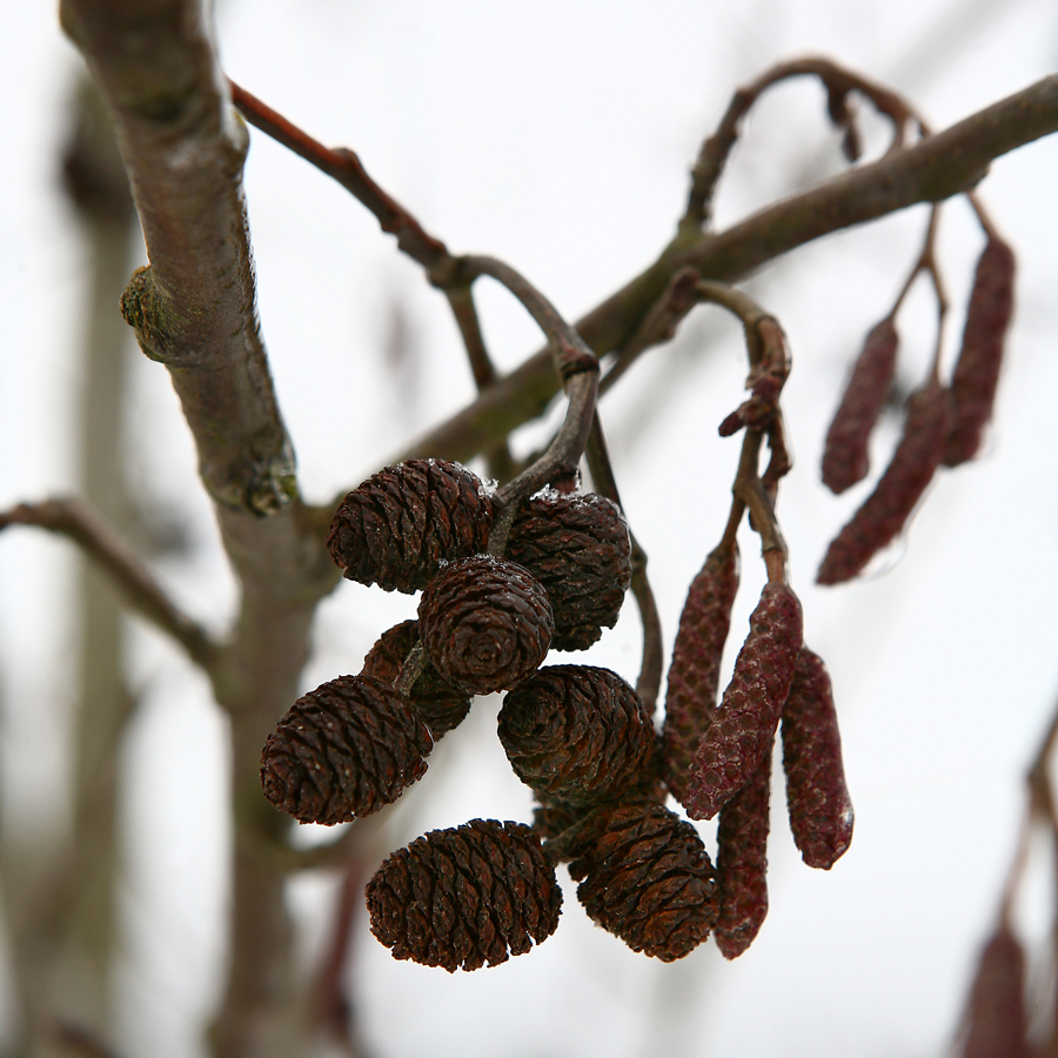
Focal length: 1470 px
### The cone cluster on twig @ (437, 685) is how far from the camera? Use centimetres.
13.3 centimetres.

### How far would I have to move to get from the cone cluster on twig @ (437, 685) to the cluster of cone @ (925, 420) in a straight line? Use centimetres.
8.0 centimetres.

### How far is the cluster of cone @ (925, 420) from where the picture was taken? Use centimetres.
18.1 centimetres.

